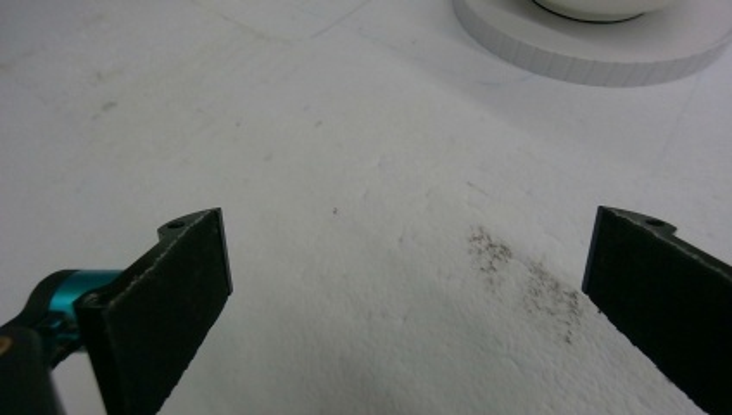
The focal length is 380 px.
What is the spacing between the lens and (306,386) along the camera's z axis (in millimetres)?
129

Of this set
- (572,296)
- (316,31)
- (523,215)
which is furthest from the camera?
(316,31)

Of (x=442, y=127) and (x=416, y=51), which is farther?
(x=416, y=51)

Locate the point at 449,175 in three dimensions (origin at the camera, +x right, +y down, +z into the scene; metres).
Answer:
(0.040, -0.015, 0.175)

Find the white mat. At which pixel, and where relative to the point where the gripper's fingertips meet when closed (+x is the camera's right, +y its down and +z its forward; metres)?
(346, 173), offset (-0.018, -0.025, 0.067)

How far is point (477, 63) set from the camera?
0.22 meters

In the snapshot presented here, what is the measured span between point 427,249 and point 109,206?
15.0 cm

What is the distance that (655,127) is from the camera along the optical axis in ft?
0.60

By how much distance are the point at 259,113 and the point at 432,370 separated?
6.14 inches

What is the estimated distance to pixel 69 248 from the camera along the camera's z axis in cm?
16.6

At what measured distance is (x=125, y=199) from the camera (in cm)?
17.9

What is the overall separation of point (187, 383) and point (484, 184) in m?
0.14

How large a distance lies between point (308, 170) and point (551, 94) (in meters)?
0.14

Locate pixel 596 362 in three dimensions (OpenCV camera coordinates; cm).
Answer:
(8.0, 5.3, 12.8)

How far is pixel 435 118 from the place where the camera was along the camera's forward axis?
0.643 feet

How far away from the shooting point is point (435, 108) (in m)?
0.20

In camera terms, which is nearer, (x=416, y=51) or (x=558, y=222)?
(x=558, y=222)

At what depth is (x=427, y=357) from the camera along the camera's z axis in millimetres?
132
